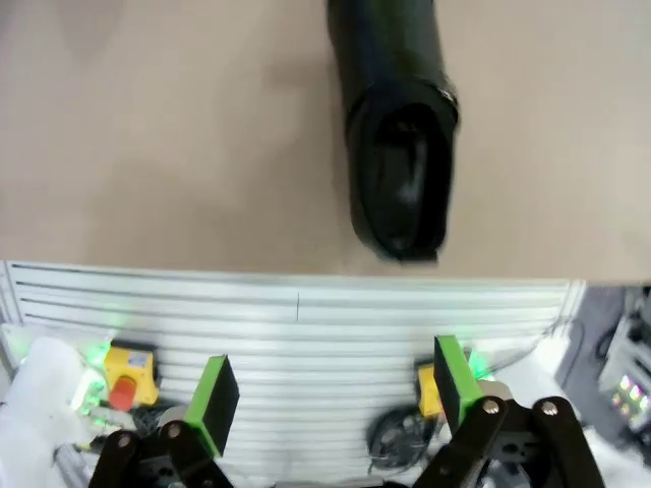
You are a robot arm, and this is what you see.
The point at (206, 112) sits 27.4 centimetres from the camera.
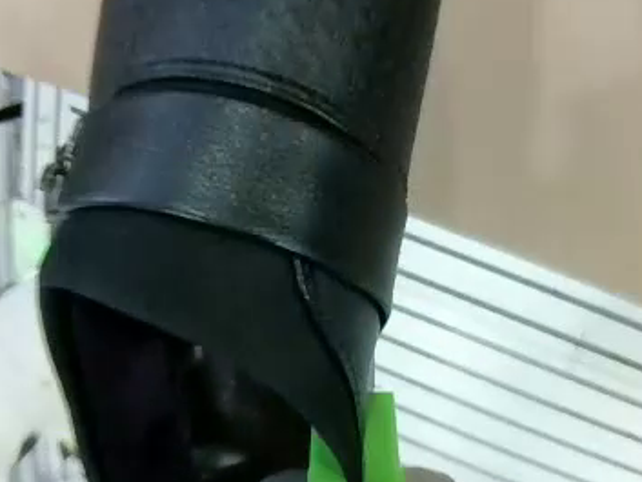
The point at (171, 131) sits 10.2 centimetres from the camera.
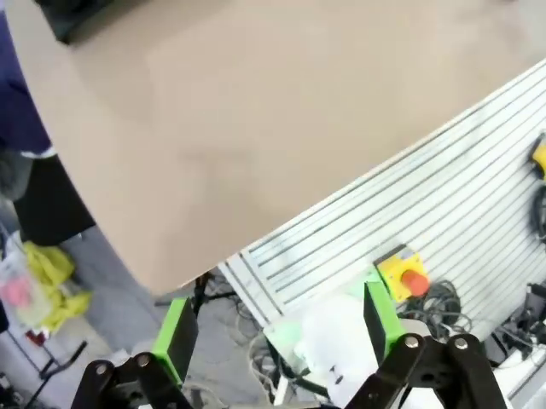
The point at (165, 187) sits 36.2 centimetres from the camera.
